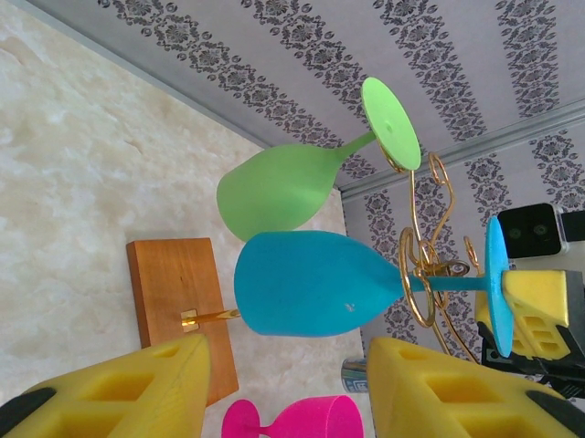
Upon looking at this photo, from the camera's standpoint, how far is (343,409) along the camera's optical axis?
423 millimetres

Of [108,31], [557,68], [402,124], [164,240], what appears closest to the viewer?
[402,124]

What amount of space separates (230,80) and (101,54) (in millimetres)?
196

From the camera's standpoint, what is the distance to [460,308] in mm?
798

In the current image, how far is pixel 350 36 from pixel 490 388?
56.4 centimetres

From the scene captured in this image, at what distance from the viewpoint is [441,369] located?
71 millimetres

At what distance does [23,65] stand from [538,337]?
53.2cm

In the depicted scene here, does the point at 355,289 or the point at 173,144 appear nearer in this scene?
the point at 355,289

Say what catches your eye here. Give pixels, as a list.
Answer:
- green glass (284, 187)

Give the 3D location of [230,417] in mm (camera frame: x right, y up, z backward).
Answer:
(-75, -264, -482)

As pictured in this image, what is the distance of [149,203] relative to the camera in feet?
1.551

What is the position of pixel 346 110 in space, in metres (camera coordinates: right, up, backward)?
(0.118, 0.218, -0.704)

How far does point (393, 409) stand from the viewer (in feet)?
0.239

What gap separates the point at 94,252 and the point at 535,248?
0.424 m

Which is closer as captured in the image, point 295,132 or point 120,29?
point 120,29

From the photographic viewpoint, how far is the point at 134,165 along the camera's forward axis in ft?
1.542

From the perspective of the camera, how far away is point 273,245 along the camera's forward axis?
25.6 cm

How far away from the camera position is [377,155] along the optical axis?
0.878 meters
